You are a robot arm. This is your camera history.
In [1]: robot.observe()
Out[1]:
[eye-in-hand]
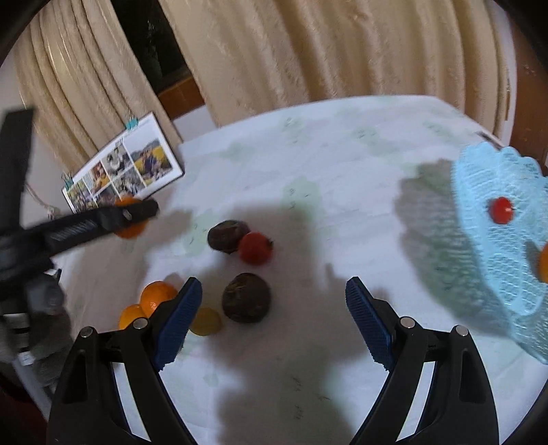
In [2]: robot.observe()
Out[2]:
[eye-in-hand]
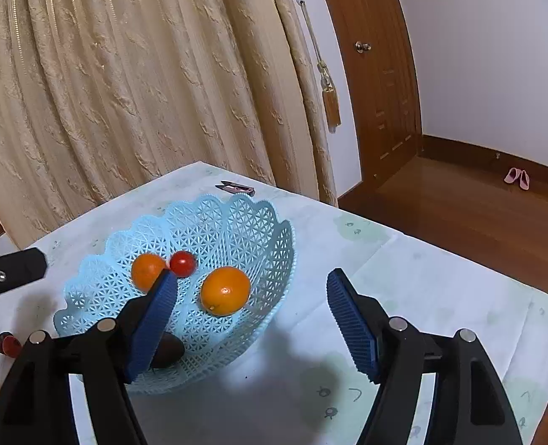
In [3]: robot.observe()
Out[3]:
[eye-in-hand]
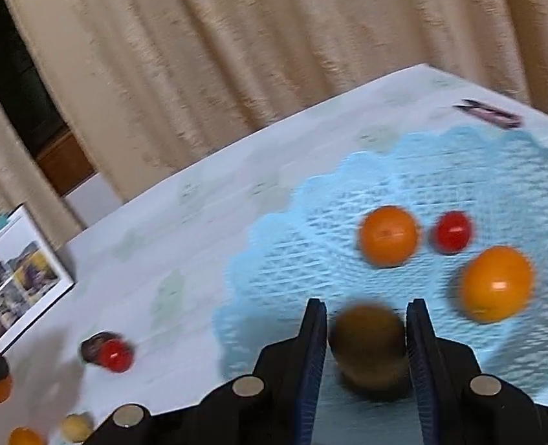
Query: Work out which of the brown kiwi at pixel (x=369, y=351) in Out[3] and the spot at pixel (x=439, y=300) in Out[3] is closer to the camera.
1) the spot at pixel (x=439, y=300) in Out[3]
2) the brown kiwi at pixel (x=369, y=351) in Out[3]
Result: 2)
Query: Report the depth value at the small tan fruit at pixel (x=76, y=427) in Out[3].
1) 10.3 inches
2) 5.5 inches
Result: 1)
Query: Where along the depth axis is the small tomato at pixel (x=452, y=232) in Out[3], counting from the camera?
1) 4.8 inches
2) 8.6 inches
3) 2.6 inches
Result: 2)
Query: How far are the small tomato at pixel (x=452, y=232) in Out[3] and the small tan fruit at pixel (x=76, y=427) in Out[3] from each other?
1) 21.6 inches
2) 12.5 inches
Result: 2)
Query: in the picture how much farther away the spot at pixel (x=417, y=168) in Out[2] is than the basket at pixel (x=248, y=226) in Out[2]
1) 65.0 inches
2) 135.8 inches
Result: 1)
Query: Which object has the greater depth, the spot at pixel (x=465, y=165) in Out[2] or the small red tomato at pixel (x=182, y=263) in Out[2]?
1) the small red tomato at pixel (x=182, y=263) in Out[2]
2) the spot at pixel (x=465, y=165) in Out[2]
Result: 2)
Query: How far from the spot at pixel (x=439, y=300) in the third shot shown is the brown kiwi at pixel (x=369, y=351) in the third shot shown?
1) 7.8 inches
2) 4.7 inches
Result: 2)
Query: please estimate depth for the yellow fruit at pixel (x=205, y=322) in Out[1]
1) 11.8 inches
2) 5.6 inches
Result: 2)
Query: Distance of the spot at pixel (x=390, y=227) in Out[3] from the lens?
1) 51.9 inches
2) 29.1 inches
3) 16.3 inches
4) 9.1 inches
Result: 4)
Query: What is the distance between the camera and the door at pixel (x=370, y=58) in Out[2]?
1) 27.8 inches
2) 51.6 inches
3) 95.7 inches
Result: 2)
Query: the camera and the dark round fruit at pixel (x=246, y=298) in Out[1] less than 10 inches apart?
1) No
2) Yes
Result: 2)
